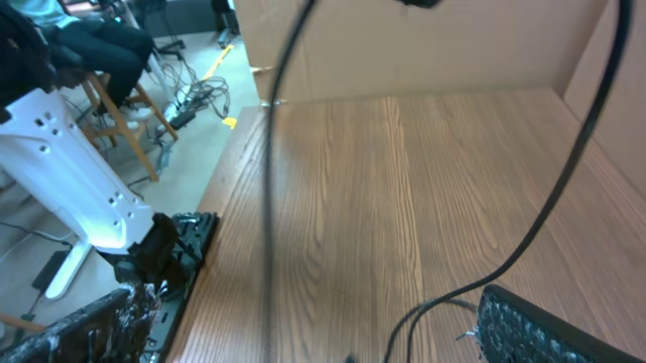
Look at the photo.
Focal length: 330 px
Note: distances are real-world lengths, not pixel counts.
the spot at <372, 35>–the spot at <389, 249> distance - 52 cm
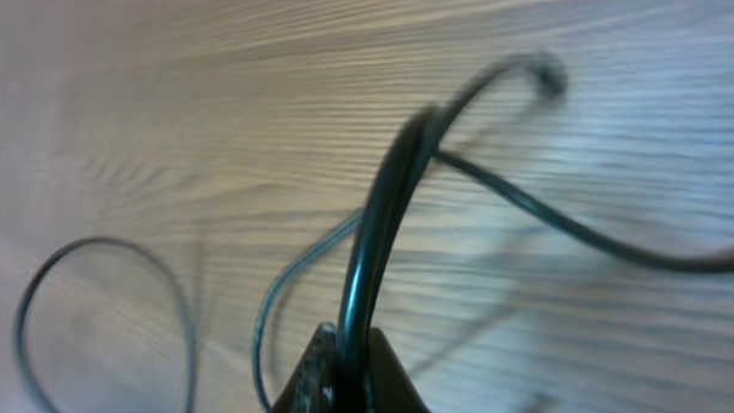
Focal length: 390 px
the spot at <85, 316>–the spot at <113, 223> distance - 10 cm
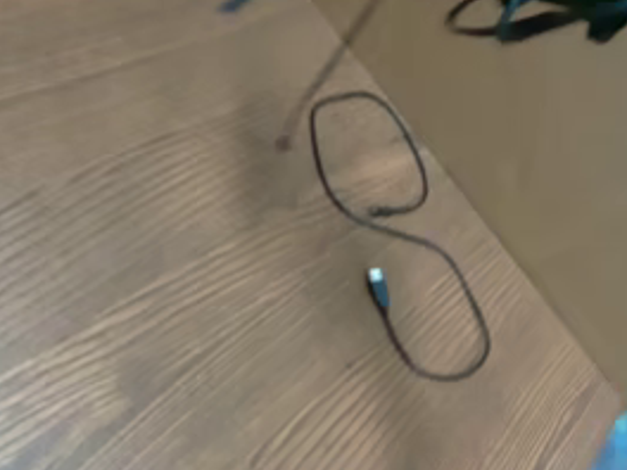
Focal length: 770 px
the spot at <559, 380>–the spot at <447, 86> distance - 37 cm
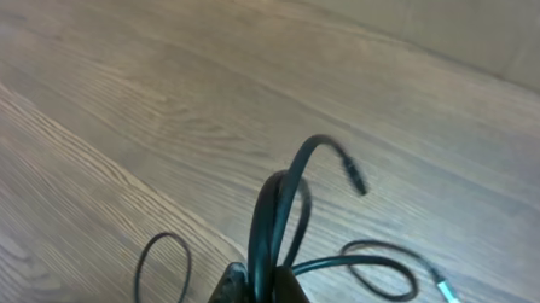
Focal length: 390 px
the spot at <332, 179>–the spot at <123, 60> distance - 39 cm
